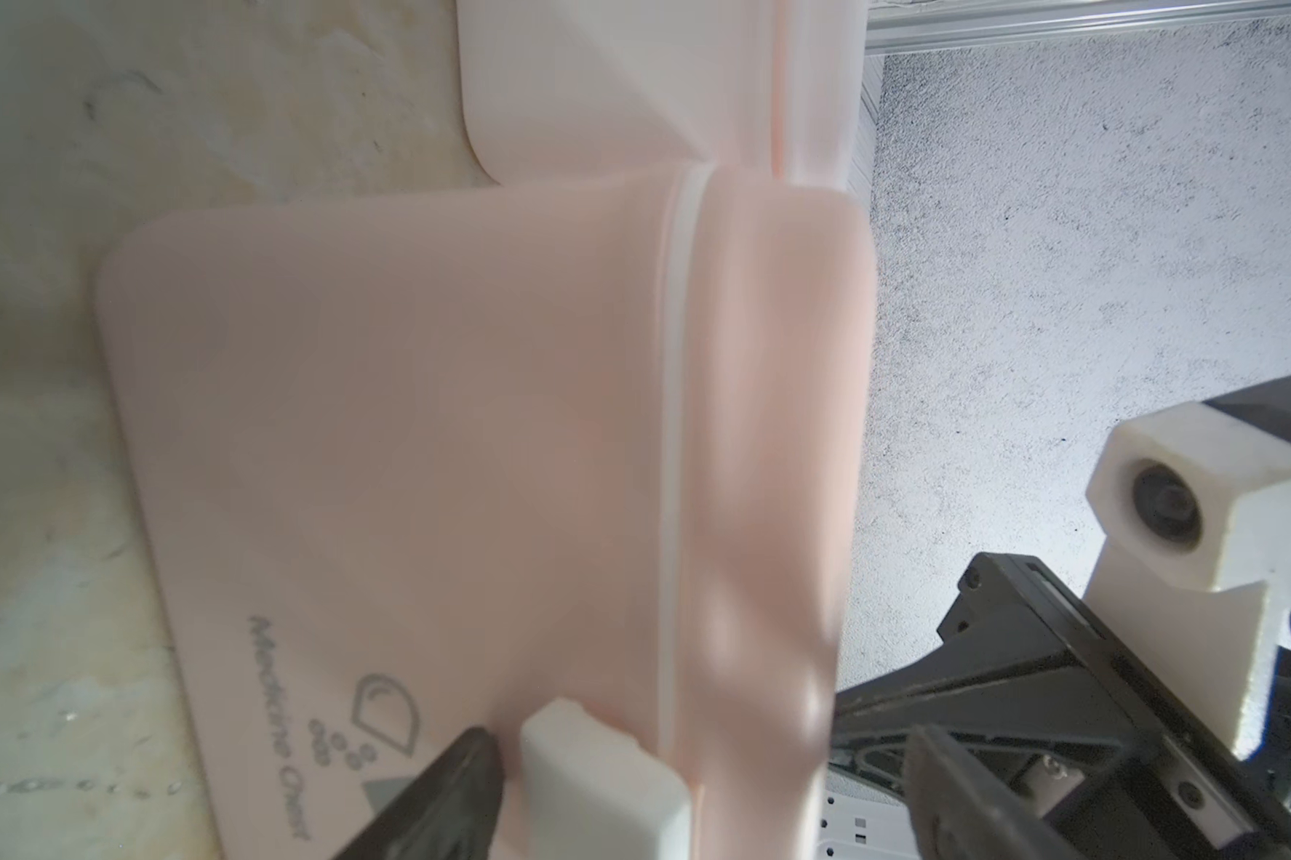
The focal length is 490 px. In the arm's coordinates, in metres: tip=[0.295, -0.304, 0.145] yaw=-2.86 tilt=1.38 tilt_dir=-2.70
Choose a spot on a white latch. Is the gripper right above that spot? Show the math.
White latch: pixel (601, 784)
Going straight down, the gripper lands at: (289, 668)
Gap right in the picture ≈ -0.021 m (measured parallel to the ground, though from here the point appears right of the landing spot)
Gap up in the picture ≈ 0.010 m (measured parallel to the ground, though from here the point appears below the landing spot)
Picture right, in the arm's axes = (cos(yaw), sin(yaw)) = (cos(-2.86), sin(-2.86)) = (-0.961, -0.278)
Picture up, in the arm's axes = (-sin(yaw), cos(yaw)) = (0.278, -0.961)
Move = gap right × picture right + gap up × picture up = -0.021 × (-0.961, -0.278) + 0.010 × (0.278, -0.961) = (0.023, -0.004) m
New position = tip + move = (0.295, -0.304) + (0.023, -0.004) = (0.318, -0.308) m
Length of the move = √(0.023² + (-0.004)²) = 0.023 m
Lined up (within 0.02 m)? 0.023 ≥ 0.02, so no
